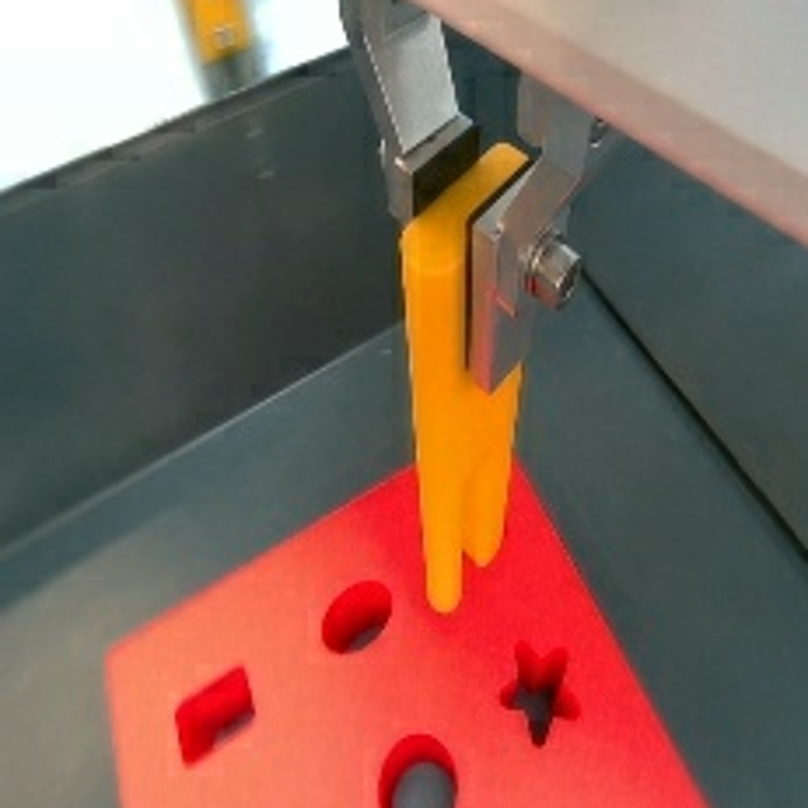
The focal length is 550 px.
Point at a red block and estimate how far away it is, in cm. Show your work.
Position in the image: (267, 725)
Opposite edges: (110, 680), (634, 680)
Size in the image = 634 - 110 = 524 px
Physical size ~ 25.7 cm
Distance = focal length * physical size / size in the image = 550 * 25.7 / 524 = 27.0 cm
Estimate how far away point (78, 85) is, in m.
0.36
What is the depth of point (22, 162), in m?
0.31
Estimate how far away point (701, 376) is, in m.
0.38
